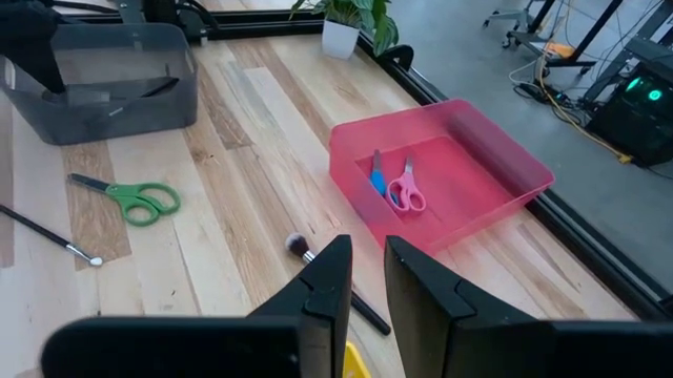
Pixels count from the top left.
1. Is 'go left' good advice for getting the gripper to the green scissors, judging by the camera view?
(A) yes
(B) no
(A)
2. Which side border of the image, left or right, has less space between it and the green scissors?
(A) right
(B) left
(B)
